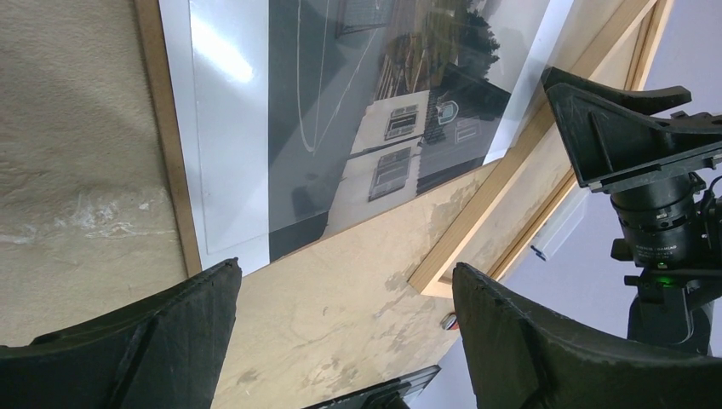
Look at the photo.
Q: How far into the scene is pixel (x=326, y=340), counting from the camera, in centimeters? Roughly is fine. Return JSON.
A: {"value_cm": 35}
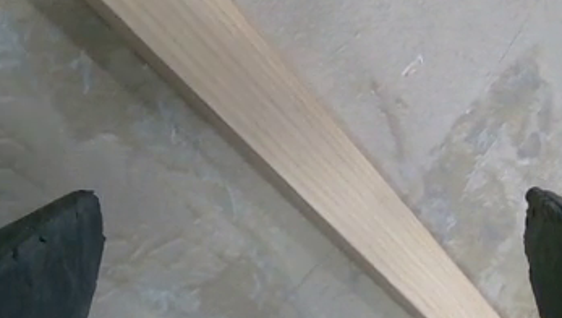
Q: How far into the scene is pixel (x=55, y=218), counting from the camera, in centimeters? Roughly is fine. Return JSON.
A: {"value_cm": 13}
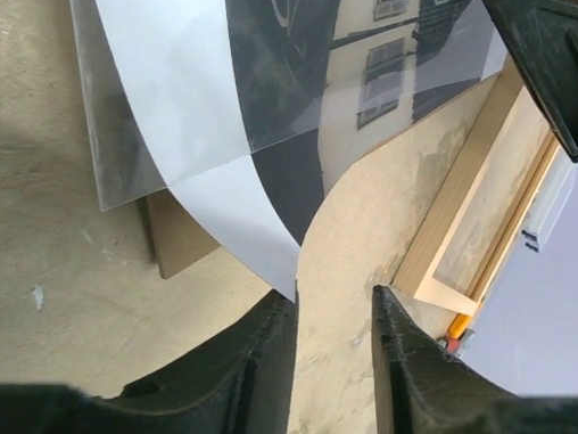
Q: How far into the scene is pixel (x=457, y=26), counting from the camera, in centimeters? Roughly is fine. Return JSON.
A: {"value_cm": 24}
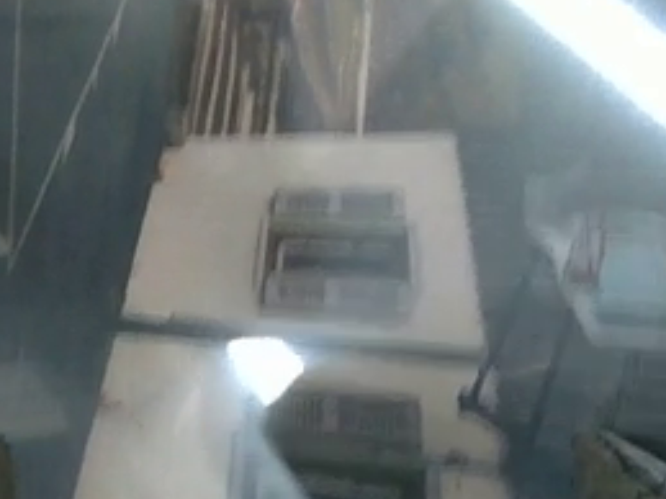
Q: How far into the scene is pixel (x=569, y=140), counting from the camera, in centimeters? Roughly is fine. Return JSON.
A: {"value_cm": 15}
